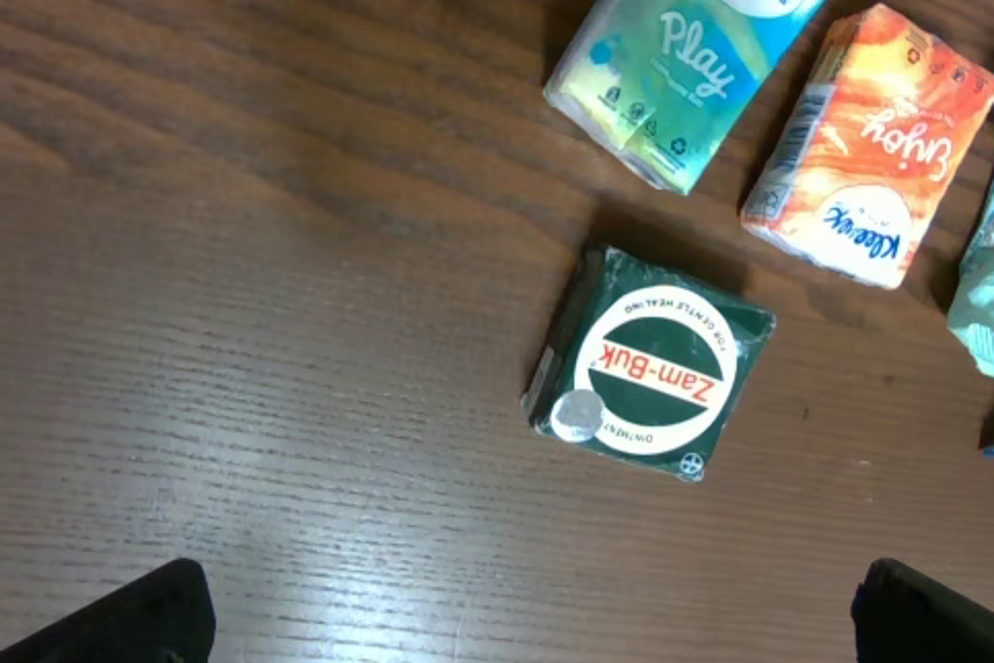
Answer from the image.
[request] In top-left-origin pixel coordinates, is the y of the orange pack at (896, 103) minus the y of the green pack at (657, 340) positive or negative?
[reply] negative
[request] If the image were rotated 180 degrees, which side would the orange pack at (896, 103) be on, left or right?
[reply] left
[request] From the camera's viewpoint, would 'go left of the green pack at (657, 340)' be a good hint for finding the orange pack at (896, 103)?
[reply] no
[request] If a gradient fades the image to black at its top edge, which of the orange pack at (896, 103) or the green pack at (657, 340) would be dimmed more?
[reply] the orange pack
[request] To reach the green pack at (657, 340) from the image centre, should the gripper move towards or away from the image's left edge?
[reply] away from
